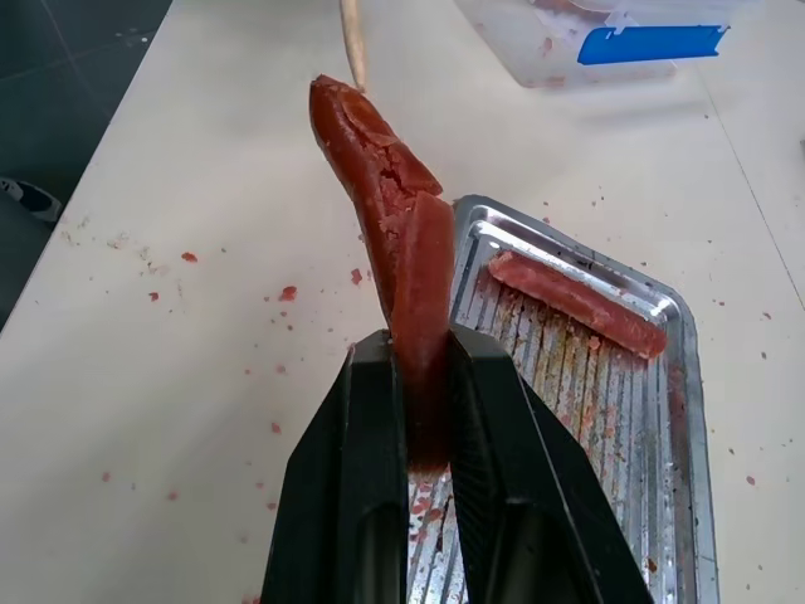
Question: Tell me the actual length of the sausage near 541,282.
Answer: Roughly 9.3 centimeters at its longest.

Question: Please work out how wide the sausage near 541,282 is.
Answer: Looks like 1.6 centimeters.

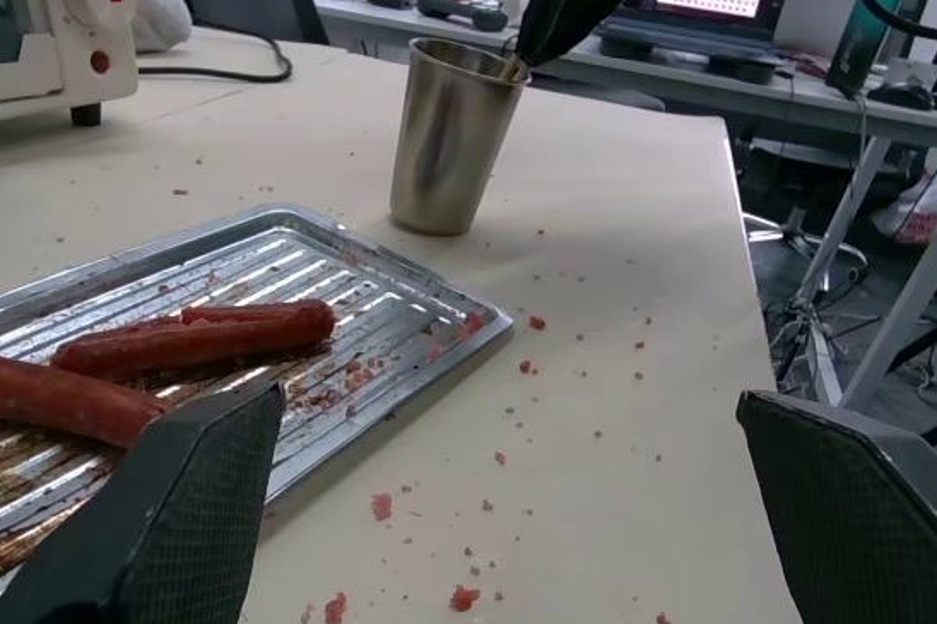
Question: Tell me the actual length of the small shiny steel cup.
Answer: Roughly 10.1 centimeters at its longest.

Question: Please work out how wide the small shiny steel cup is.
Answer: Looks like 5.4 centimeters.

